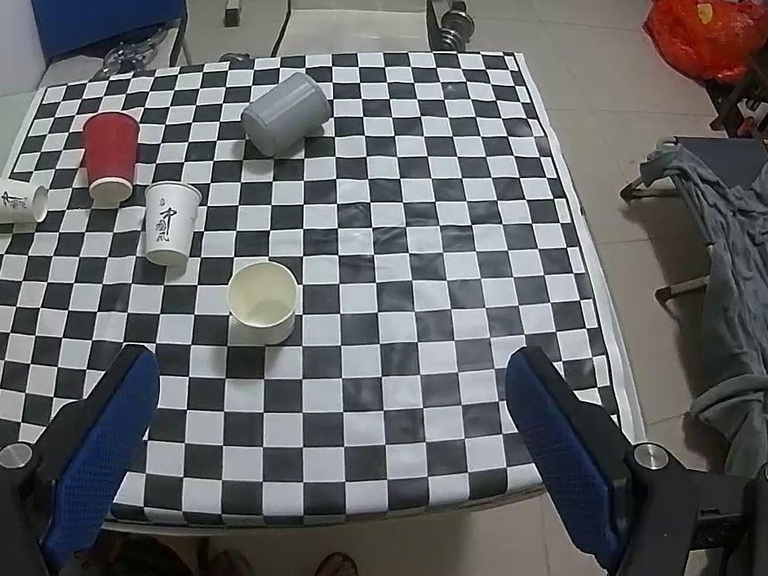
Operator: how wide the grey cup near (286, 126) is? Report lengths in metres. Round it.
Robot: 0.09 metres
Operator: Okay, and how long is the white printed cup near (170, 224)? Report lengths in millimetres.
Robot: 104 millimetres
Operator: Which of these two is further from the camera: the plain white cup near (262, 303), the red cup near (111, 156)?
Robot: the red cup
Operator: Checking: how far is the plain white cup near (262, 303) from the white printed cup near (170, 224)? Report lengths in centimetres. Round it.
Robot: 16 centimetres
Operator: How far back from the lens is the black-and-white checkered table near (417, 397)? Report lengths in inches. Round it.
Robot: 21 inches
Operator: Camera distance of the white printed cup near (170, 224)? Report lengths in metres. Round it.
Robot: 0.58 metres
